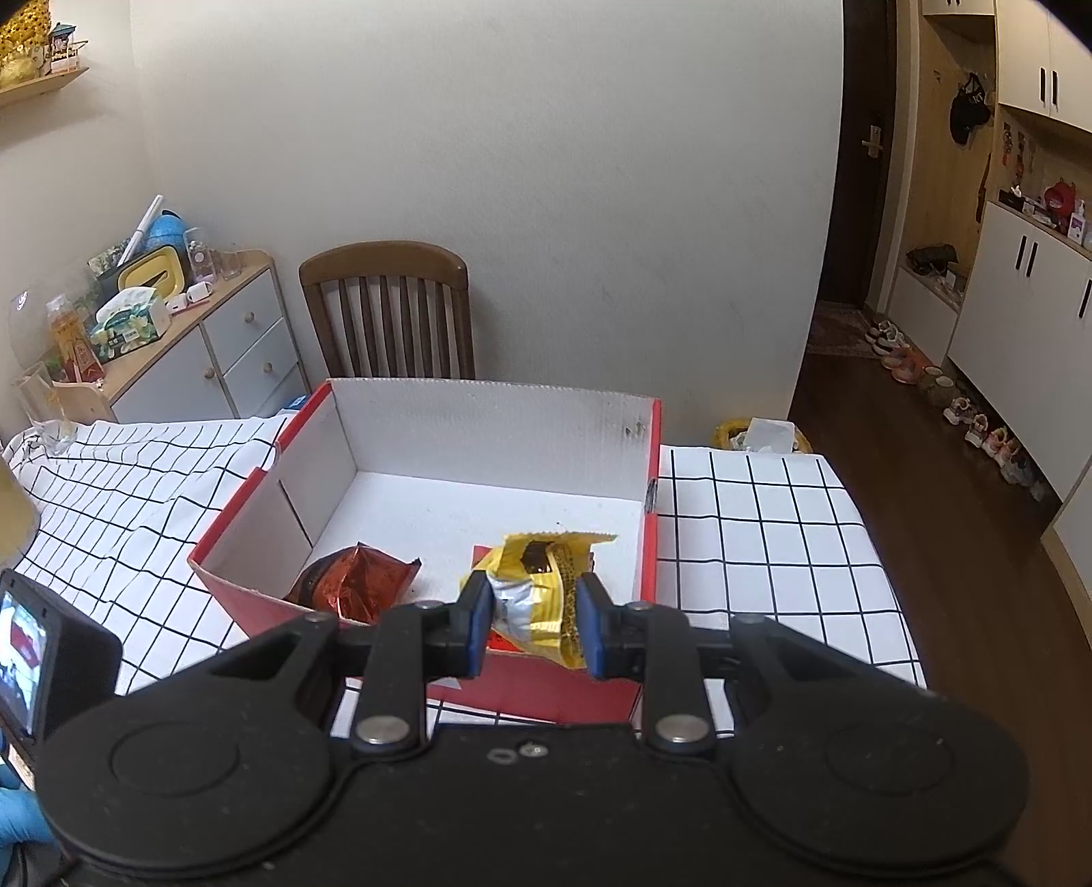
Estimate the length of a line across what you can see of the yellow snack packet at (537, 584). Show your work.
True size ≈ 3.6 cm
Edges: (521, 650), (550, 533)
Size in pixels = √((550 − 521)² + (650 − 533)²) = 121 px
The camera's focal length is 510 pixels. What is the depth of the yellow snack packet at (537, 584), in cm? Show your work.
Depth = focal length × true size / size in pixels = 510 × 3.6 / 121 = 15.2 cm
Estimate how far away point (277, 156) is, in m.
0.877
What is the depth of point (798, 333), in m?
1.071
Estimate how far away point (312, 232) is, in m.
1.004
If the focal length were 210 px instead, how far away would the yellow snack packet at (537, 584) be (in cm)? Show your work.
Depth = focal length × true size / size in pixels = 210 × 3.6 / 121 = 6.2 cm
